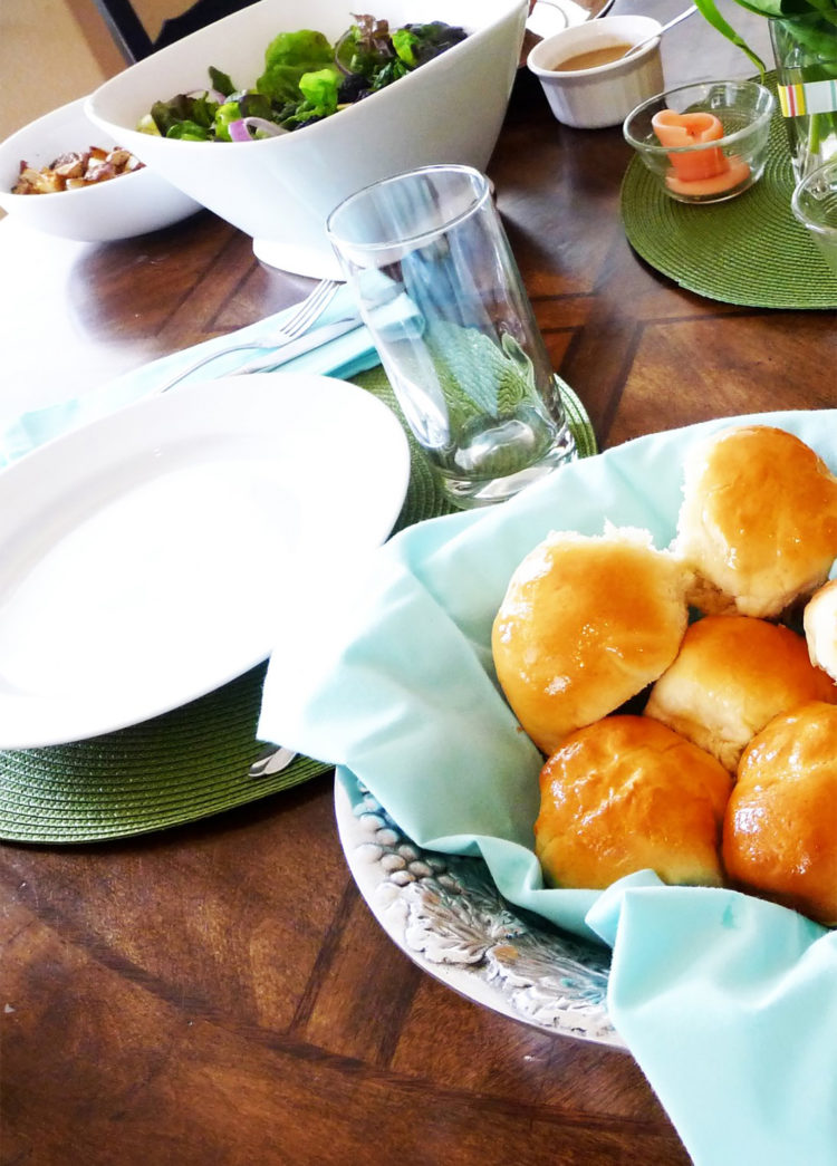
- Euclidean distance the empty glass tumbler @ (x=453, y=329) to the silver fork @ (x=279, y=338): 0.18 metres
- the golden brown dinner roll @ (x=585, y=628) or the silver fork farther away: the silver fork
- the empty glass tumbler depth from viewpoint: 0.61 metres
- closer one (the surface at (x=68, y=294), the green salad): the green salad
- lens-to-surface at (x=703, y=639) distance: 0.49 metres
